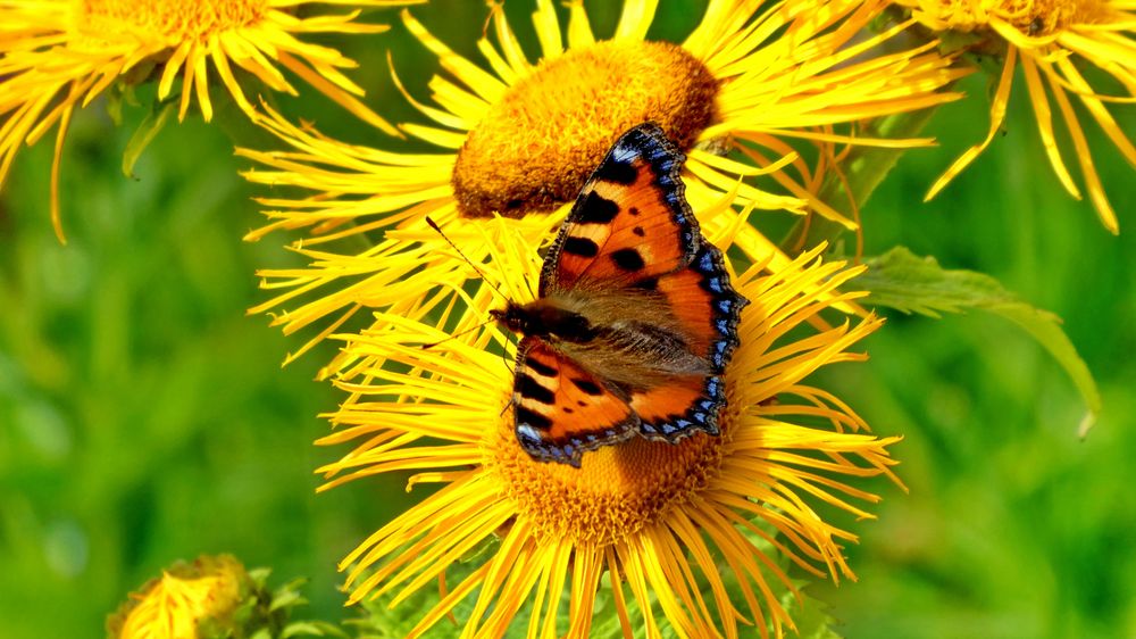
The camera's distance to the green leaf @ column 972, row 292 comes out to 0.253 m.
From the image, the width of the butterfly @ column 623, row 314 is estimated at 0.044 m.
Tip to tip, the flower disc floret @ column 578, row 122 measures about 0.038 m.
The longest measurement of the yellow flower @ column 617, row 483 is around 0.071 m.
